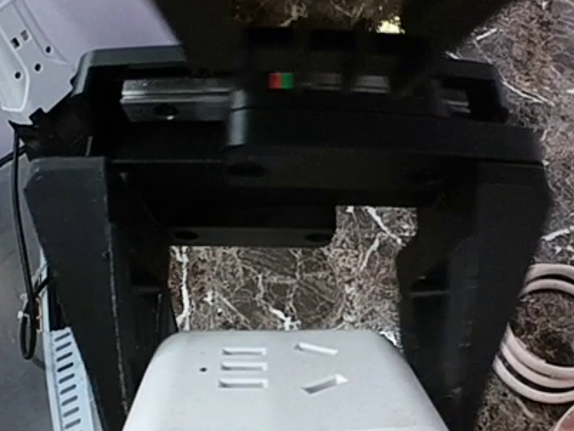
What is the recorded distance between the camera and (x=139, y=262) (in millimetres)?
113

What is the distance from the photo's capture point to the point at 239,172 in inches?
4.16

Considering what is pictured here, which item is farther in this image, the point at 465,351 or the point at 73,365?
the point at 73,365

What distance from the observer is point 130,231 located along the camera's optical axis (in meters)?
0.11

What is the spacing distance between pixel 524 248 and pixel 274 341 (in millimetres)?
57

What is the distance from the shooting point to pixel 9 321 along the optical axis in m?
0.43

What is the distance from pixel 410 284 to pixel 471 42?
52.6 centimetres

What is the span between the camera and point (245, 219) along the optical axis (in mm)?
137

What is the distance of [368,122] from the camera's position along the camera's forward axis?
0.315 ft

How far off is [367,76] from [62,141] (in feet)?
1.19

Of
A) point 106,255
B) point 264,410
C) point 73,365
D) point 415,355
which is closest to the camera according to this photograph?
point 264,410

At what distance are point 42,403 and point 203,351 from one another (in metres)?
0.36

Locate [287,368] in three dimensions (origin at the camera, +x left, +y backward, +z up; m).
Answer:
(0.000, -0.086, -0.028)

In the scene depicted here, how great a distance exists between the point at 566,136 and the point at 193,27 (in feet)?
1.52

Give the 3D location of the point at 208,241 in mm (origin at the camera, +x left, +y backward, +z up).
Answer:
(24, -146, -8)

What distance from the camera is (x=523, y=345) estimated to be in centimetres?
30.8

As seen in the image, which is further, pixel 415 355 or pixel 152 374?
pixel 415 355

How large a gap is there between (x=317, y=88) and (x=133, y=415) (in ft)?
0.23

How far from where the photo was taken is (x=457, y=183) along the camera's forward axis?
0.344 ft

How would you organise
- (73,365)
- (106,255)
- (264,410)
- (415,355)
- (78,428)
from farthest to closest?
1. (73,365)
2. (78,428)
3. (415,355)
4. (106,255)
5. (264,410)

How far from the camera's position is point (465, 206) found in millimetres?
101

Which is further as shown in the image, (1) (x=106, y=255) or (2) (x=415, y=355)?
(2) (x=415, y=355)

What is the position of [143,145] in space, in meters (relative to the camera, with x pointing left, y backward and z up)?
(0.032, -0.108, 0.016)
